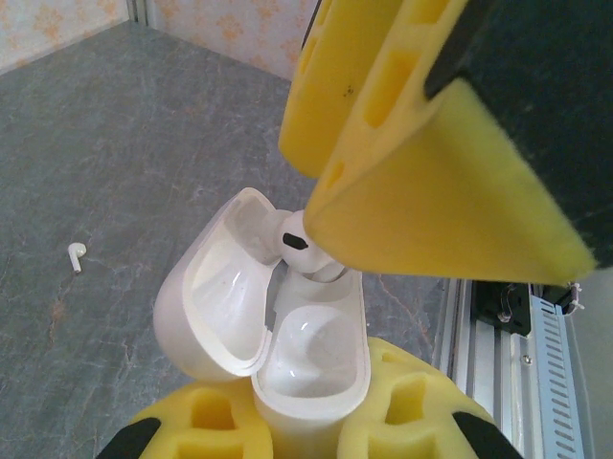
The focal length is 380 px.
lens-to-pixel x=277, y=116 distance - 633 millimeters
nearer to lens (the worktop near x=115, y=143 / the charging case near x=312, y=369) - The charging case
more distant: pixel x=280, y=419 or pixel x=432, y=98 - Pixel x=280, y=419
